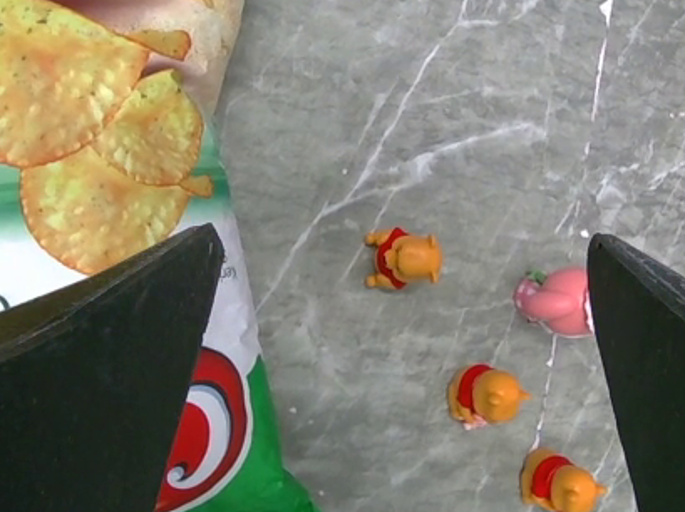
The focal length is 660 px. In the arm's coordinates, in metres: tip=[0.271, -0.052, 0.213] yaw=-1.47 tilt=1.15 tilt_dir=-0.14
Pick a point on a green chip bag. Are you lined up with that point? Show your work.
Green chip bag: pixel (57, 74)
Where the gripper would land if lowered straight down: (256, 271)
Error right in the image ≈ -0.081 m
Error up in the image ≈ 0.063 m
Image right, in the arm's axes = (cos(yaw), sin(yaw)) = (cos(-1.47), sin(-1.47)) = (0.101, -0.995)
Image up, in the arm's axes = (-sin(yaw), cos(yaw)) = (0.995, 0.101)
Move = error right × image right + error up × image up = -0.081 × (0.101, -0.995) + 0.063 × (0.995, 0.101) = (0.055, 0.087) m
New position = tip + move = (0.271, -0.052) + (0.055, 0.087) = (0.326, 0.035) m
Distance to move = √(0.055² + 0.087²) = 0.103 m
Lined up (within 0.02 m)? 0.103 ≥ 0.02, so no
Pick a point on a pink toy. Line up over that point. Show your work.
Pink toy: pixel (553, 300)
Where the gripper would land if lowered straight down: (256, 271)
Error right in the image ≈ 0.160 m
Error up in the image ≈ -0.010 m
Image right, in the arm's axes = (cos(yaw), sin(yaw)) = (cos(-1.47), sin(-1.47)) = (0.101, -0.995)
Image up, in the arm's axes = (-sin(yaw), cos(yaw)) = (0.995, 0.101)
Move = error right × image right + error up × image up = 0.160 × (0.101, -0.995) + (-0.010) × (0.995, 0.101) = (0.006, -0.160) m
New position = tip + move = (0.271, -0.052) + (0.006, -0.160) = (0.277, -0.212) m
Distance to move = √(0.006² + (-0.160)²) = 0.160 m
Lined up to begin with (within 0.02 m)? 0.160 ≥ 0.02, so no
